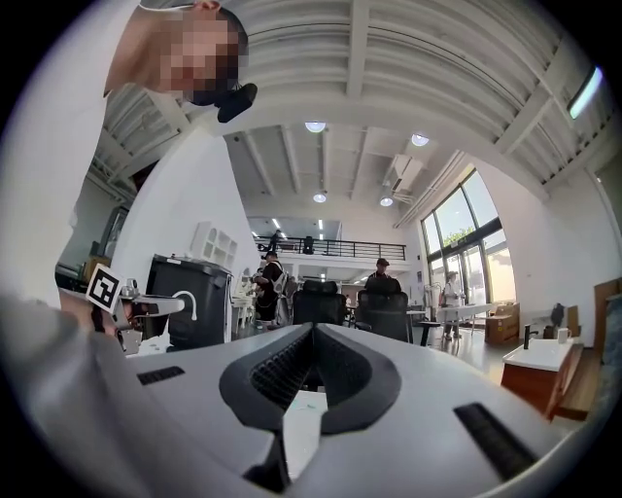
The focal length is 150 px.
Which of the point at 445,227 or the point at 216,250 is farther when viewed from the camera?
the point at 445,227

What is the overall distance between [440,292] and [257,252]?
6.322 metres

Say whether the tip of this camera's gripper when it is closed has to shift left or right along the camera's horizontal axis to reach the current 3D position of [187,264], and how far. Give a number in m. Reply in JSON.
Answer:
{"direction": "left", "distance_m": 0.888}

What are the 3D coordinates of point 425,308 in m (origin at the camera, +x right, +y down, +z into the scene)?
(3.938, 2.075, 4.308)

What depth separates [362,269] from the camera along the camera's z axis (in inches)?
234.60

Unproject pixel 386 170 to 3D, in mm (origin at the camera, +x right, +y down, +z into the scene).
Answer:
(2849, -3193, 5086)

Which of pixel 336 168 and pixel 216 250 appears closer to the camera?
pixel 216 250

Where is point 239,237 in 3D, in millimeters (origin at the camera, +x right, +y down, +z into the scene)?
(-1891, -324, 3437)

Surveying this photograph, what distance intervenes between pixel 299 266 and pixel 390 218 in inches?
190.96

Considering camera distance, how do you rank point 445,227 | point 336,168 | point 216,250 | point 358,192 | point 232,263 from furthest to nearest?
point 358,192
point 336,168
point 445,227
point 232,263
point 216,250

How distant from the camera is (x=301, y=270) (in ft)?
21.500

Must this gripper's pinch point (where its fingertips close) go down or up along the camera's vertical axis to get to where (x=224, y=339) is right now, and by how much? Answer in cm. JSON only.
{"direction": "down", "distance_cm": 73.4}

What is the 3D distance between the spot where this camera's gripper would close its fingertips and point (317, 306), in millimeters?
1363

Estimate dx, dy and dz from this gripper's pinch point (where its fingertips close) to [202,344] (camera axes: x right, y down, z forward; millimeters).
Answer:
(-801, 625, 686)

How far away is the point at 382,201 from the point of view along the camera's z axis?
5355 mm

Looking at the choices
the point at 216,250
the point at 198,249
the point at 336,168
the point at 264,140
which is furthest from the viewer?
the point at 336,168

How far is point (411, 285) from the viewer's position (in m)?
5.370

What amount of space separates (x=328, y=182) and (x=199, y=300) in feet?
21.556

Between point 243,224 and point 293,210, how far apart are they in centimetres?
342.1

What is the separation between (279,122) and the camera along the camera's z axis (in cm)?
108.9

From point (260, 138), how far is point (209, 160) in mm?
3376

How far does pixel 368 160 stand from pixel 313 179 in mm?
2568

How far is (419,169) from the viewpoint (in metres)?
3.938

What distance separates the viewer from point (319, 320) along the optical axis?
4.216 feet

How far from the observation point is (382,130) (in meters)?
3.595

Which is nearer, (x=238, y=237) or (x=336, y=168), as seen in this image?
(x=238, y=237)

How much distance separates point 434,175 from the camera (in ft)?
12.066
